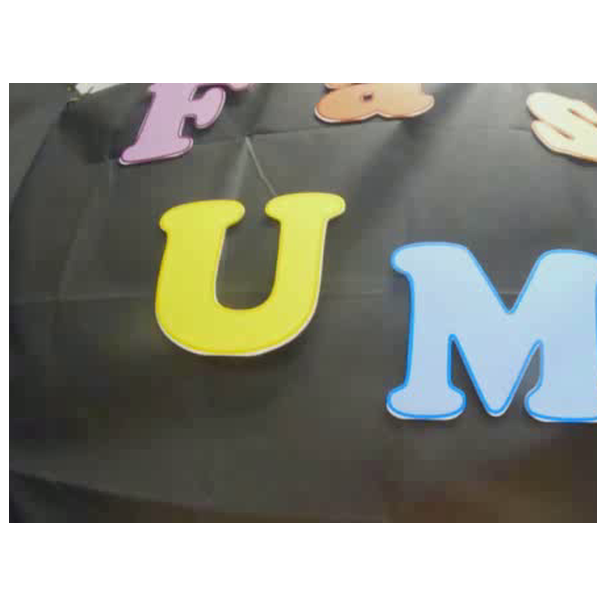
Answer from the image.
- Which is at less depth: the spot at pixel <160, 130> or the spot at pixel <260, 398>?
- The spot at pixel <260, 398>, I think.
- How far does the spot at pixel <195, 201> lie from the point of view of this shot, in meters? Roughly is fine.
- It's 0.83 metres away.
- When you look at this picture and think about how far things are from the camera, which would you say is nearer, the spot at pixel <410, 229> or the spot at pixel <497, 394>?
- Going with the spot at pixel <497, 394>.
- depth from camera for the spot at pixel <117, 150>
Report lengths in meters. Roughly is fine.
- 0.93 metres, roughly.
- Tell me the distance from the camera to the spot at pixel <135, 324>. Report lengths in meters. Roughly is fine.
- I'd estimate 0.74 metres.
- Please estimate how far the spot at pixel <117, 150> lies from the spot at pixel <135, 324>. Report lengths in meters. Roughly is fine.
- They're about 0.55 metres apart.
